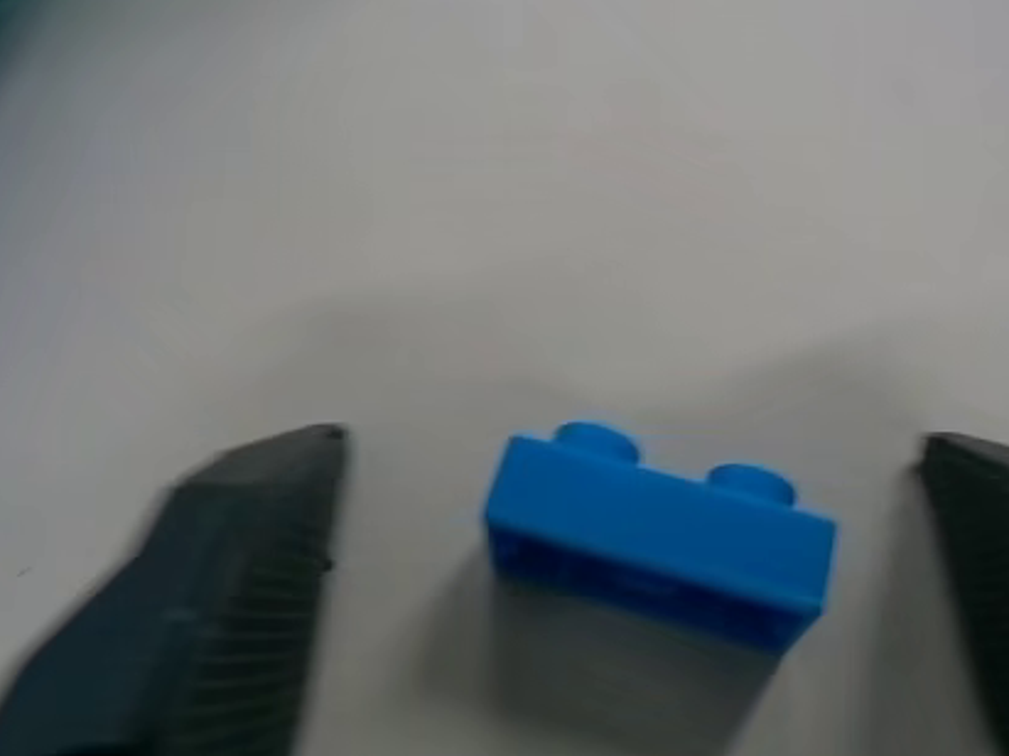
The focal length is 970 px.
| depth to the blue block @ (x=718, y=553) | 8.5 cm. |
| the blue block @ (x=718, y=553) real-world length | 3.0 cm. |
